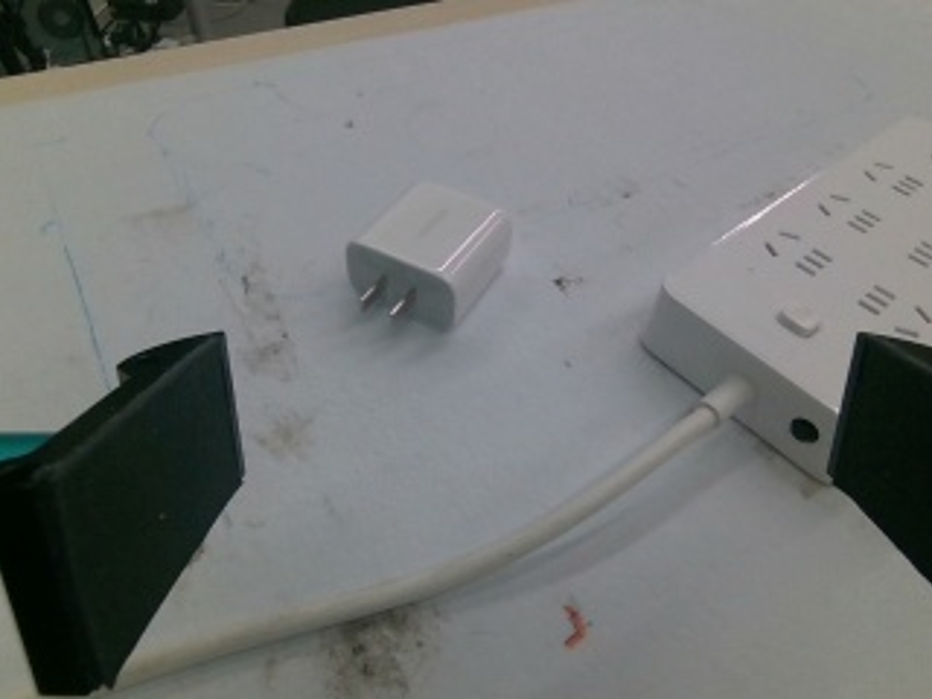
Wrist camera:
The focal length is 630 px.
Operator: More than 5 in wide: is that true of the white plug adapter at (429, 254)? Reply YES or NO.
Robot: NO
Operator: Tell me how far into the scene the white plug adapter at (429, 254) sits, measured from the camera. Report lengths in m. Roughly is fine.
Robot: 0.23 m
